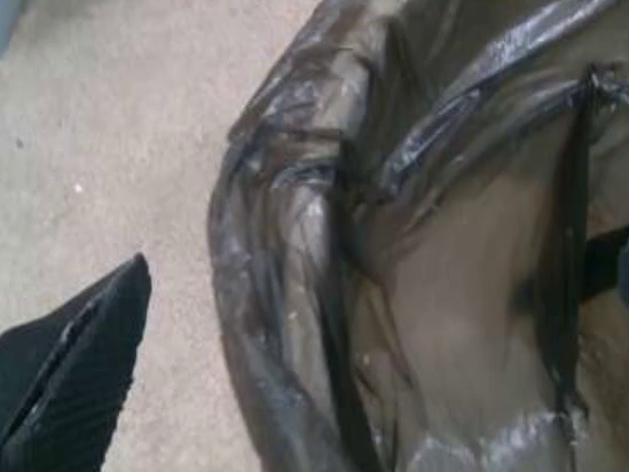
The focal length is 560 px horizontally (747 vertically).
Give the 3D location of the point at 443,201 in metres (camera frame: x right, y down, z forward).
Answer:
(0.074, -0.015, 0.320)

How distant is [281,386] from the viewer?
133mm

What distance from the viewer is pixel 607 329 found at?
1.191 ft

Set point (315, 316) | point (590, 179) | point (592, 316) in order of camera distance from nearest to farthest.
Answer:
point (315, 316) → point (590, 179) → point (592, 316)

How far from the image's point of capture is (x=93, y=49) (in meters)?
0.470

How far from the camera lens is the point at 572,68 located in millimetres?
254

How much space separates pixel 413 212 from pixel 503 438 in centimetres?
14.6

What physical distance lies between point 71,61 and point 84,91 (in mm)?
25

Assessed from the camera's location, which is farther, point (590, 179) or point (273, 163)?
point (590, 179)

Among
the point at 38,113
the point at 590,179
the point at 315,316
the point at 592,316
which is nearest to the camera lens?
the point at 315,316

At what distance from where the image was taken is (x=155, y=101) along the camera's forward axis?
46.0 centimetres

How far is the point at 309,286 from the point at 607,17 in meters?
0.171

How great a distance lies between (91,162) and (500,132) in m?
0.307

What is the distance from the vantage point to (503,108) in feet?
0.886

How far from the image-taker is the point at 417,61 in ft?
0.699

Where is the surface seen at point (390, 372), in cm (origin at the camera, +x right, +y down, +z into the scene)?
(4.9, 6.7, 36.4)

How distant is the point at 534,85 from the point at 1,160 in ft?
1.249

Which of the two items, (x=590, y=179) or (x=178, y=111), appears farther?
(x=178, y=111)

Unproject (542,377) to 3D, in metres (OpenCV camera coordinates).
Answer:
(0.159, 0.074, 0.384)

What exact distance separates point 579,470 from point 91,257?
0.357 meters

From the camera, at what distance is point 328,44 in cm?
17.8

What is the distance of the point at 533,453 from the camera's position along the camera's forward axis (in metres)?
0.370

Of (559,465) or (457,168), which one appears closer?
(457,168)
